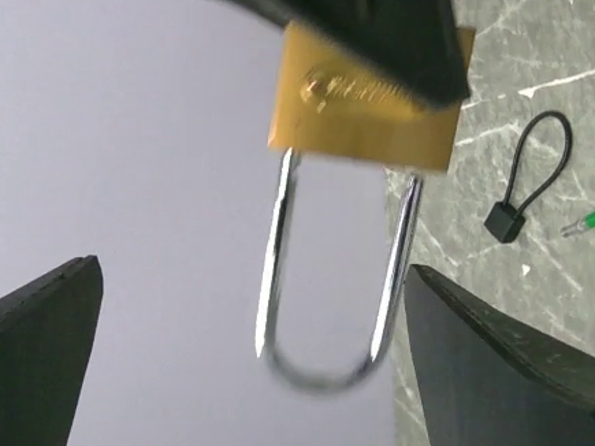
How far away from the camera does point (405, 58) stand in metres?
0.168

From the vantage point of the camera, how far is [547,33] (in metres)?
0.562

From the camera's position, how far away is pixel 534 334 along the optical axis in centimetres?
9.9

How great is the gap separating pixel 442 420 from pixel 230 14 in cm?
73.7

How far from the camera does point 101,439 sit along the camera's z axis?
0.726 meters

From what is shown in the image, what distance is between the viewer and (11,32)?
2.220 ft

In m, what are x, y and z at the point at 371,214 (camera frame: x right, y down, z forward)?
(0.106, -0.013, 0.857)

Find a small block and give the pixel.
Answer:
[505, 222]

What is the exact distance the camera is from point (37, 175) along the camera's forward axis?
0.692m

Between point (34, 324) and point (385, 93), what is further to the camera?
point (385, 93)

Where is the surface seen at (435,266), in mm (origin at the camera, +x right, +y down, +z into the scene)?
(173, 54, 751)

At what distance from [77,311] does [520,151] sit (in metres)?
0.555

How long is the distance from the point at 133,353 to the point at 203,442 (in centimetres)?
15.2

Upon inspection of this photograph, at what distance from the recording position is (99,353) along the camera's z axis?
72.3cm

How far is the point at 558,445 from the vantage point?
71 millimetres

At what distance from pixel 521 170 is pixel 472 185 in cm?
7.9

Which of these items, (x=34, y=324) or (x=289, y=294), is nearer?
(x=34, y=324)

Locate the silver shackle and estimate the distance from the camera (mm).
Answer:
[335, 283], 839 mm

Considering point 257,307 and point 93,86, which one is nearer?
point 93,86
